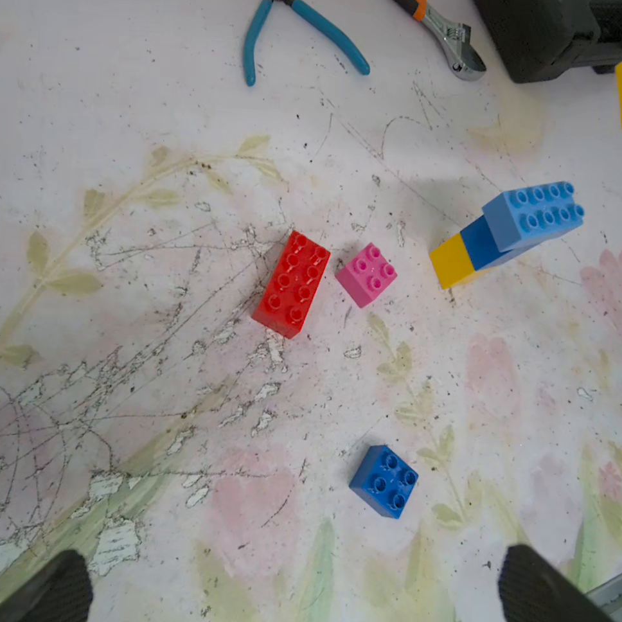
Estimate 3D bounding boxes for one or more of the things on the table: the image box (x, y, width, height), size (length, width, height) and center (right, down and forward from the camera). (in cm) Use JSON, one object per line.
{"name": "red toy block", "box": [253, 231, 77, 108], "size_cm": [6.5, 3.1, 2.3], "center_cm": [-1.4, -1.4, 30.0]}
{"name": "pink toy block", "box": [337, 244, 59, 64], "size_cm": [3.3, 3.0, 2.3], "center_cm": [4.0, -2.2, 32.6]}

